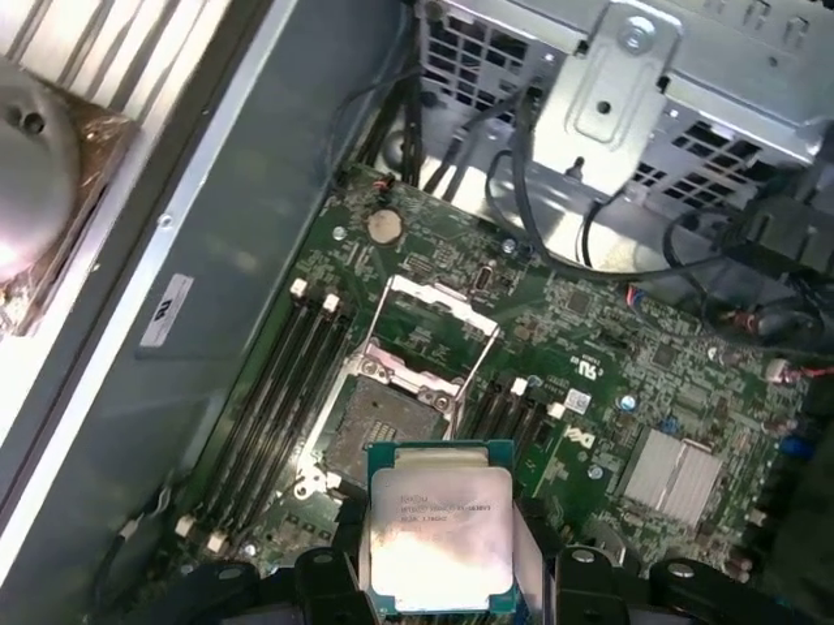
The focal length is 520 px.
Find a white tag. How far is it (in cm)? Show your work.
Pixel: (180, 283)
Edge pixels: (149, 347), (184, 275)
Size in the image = √((184 - 149)² + (347 - 275)²) = 80 px
Real size ≈ 3.0 cm
Depth = focal length × real size / size in the image = 520 × 3.0 / 80 = 19.5 cm
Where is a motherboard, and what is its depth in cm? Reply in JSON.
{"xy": [418, 324], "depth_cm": 30.4}
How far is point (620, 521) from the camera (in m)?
0.294
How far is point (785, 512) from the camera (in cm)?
29.1
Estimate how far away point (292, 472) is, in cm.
29.9
